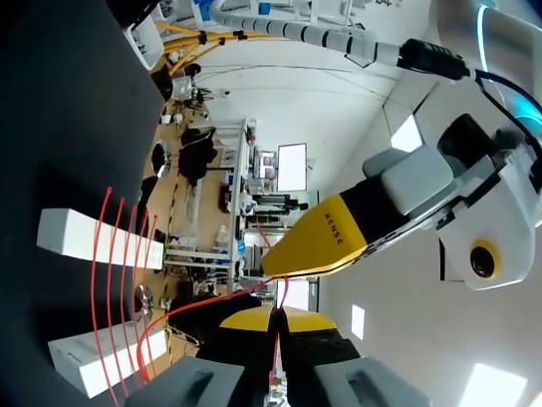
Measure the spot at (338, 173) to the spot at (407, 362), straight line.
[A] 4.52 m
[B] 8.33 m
A
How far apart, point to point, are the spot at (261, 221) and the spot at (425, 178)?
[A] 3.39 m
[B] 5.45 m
B
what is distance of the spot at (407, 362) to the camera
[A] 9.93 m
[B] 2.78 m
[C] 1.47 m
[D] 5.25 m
C
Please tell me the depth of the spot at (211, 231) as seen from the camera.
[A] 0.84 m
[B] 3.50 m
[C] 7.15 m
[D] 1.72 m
B
